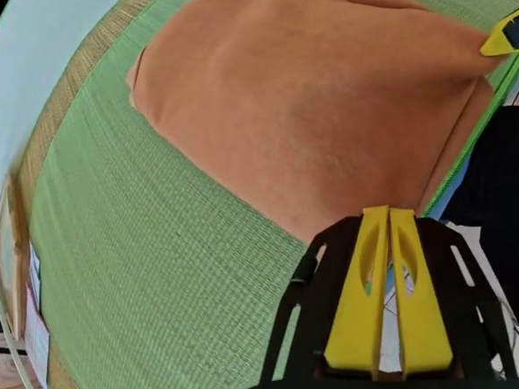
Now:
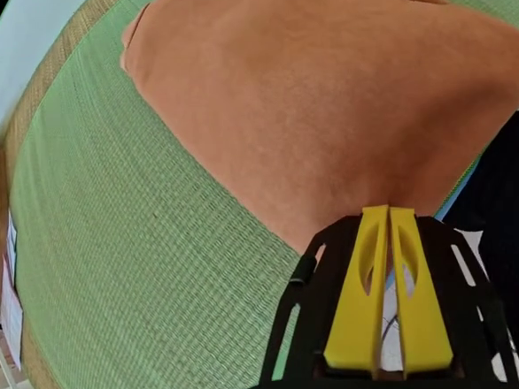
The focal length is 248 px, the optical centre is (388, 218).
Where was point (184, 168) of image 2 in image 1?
[201, 190]
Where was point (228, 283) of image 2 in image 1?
[248, 288]
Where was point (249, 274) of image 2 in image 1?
[266, 278]
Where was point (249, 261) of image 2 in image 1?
[265, 267]
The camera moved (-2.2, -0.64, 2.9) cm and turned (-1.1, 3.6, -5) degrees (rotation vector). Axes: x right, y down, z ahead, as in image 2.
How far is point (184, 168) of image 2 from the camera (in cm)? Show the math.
In image 1: (201, 190)
Lens distortion: too large to triangulate
Estimated depth ≈ 24.9 cm
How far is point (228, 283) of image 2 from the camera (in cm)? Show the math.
In image 1: (248, 288)
Lens distortion: too large to triangulate
Estimated depth ≈ 24.4 cm
